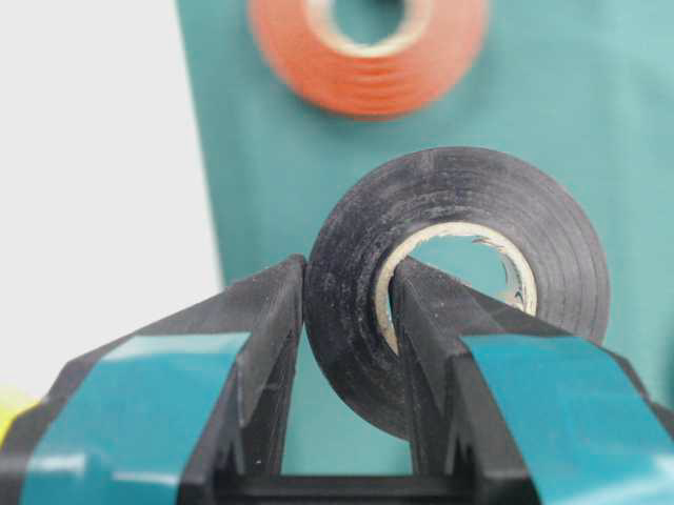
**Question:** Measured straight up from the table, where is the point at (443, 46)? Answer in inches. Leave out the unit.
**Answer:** 0.7

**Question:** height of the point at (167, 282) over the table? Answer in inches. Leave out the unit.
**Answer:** 0.0

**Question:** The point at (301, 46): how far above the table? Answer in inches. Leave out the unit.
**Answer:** 0.7

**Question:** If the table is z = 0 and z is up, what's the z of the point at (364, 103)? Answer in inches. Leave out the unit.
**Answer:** 0.7

